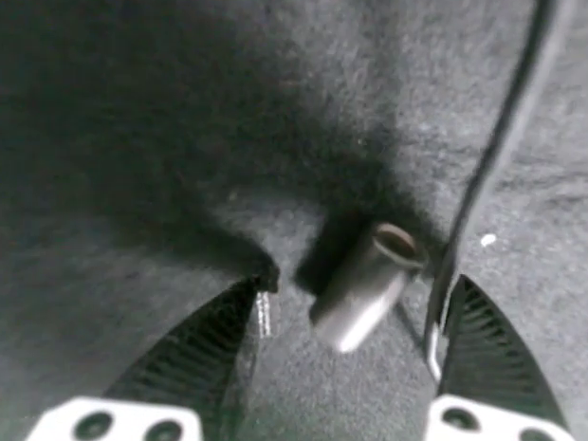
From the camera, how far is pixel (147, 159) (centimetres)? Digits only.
10.9
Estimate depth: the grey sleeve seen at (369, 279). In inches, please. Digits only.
4.5
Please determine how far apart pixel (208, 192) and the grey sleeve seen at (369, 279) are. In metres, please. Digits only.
0.049
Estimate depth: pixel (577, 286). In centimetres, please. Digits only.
13.1
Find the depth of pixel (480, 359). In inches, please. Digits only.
3.5
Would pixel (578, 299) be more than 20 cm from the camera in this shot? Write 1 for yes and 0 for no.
0
